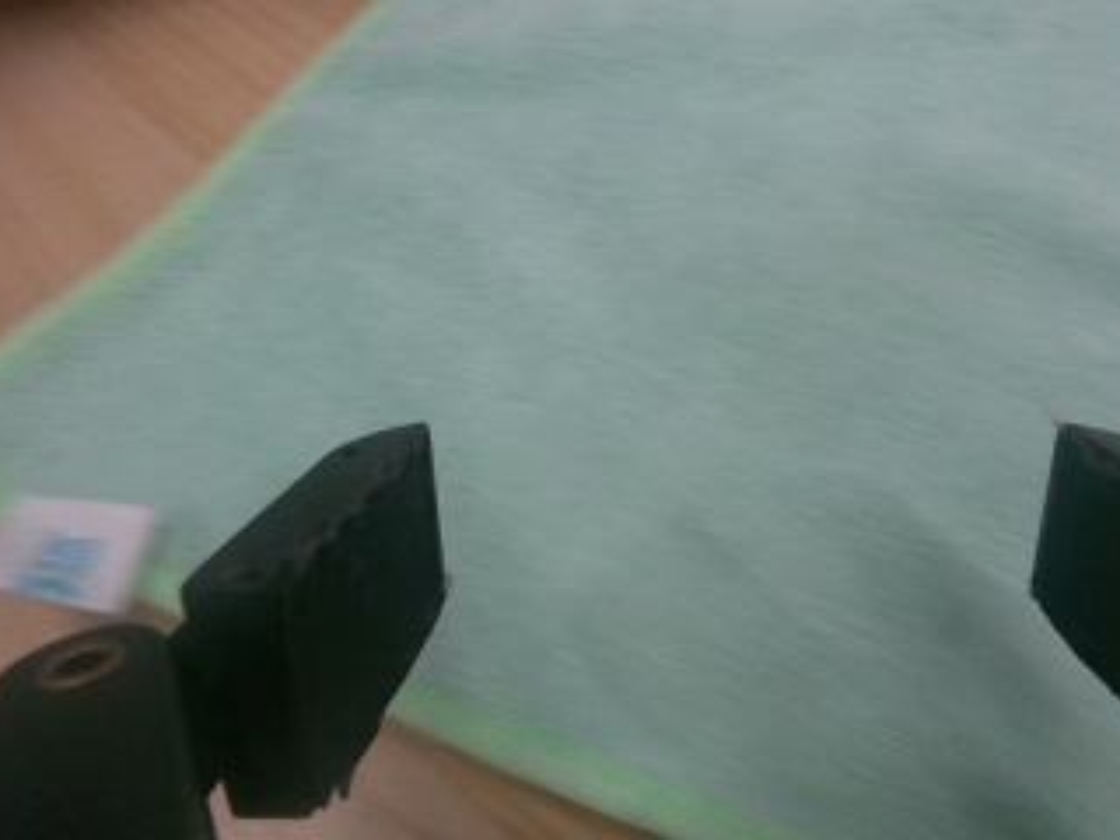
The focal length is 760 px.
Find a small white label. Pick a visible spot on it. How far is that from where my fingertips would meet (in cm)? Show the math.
Where the fingertips would meet: pixel (730, 463), depth ≈ 11.2 cm
Small white label: pixel (54, 547), depth ≈ 14.8 cm
Forward = object depth - fingertip depth = 14.8 - 11.2 = 3.6 cm
Right of the fingertips ≈ -12.9 cm
Down from the fingertips ≈ 1.9 cm
Total distance = √(forward² + right² + down²) = √(3.6² + (-12.9)² + 1.9²) = 13.5 cm
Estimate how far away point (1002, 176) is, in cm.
16.4
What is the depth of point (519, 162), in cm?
18.2
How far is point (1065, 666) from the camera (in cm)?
11.8
